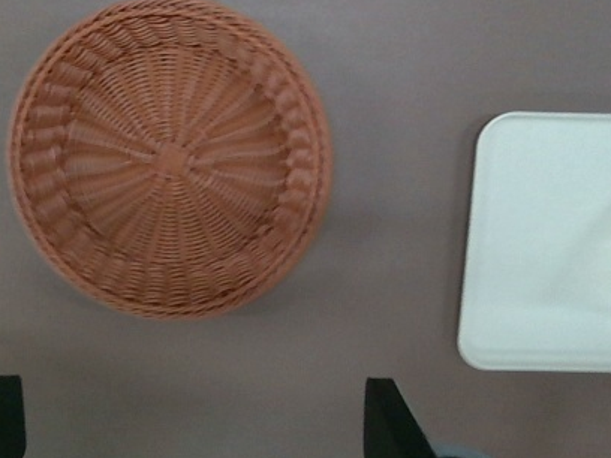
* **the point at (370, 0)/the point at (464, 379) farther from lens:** the point at (464, 379)
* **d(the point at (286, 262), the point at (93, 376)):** 10 inches
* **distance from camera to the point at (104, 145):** 21 inches
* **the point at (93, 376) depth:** 24 inches
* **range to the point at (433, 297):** 25 inches
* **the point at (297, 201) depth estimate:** 21 inches
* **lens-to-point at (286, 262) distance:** 21 inches
